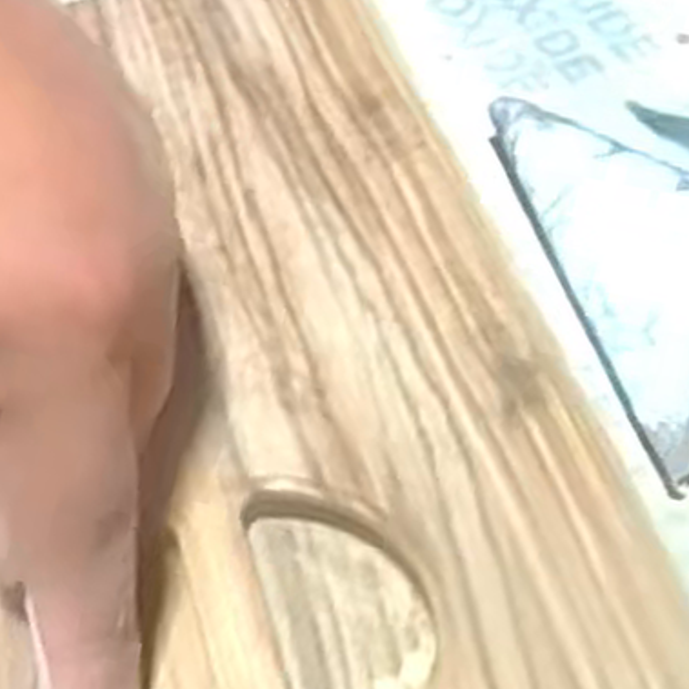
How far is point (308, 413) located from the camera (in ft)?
0.93

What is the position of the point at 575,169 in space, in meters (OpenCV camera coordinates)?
(0.055, -0.041, 0.331)

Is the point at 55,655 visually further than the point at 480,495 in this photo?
No

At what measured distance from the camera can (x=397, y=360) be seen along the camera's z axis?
0.947 ft

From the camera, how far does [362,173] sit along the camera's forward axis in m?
0.33

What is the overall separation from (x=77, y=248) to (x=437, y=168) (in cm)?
13.2

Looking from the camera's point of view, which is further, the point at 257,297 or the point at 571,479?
the point at 257,297

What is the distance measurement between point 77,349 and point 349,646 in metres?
0.08

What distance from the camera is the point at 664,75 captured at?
37.8 centimetres

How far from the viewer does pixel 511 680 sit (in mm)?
239

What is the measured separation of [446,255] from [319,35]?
8.9cm

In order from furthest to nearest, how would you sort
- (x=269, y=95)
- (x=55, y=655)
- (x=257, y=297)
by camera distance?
(x=269, y=95) → (x=257, y=297) → (x=55, y=655)

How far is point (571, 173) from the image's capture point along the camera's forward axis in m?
0.33

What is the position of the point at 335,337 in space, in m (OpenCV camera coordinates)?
(-0.002, -0.002, 0.295)

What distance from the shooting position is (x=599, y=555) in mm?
253

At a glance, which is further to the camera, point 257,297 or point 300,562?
point 257,297

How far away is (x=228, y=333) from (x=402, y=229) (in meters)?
0.05

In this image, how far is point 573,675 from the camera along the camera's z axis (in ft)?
0.78

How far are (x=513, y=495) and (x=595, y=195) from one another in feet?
0.30

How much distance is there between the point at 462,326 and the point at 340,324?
2.6 cm

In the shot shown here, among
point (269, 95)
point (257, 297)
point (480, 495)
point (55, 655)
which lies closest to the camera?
point (55, 655)

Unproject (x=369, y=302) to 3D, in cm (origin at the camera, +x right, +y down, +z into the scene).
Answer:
(0.5, -0.9, 30.0)

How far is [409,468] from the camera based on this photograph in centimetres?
27.1
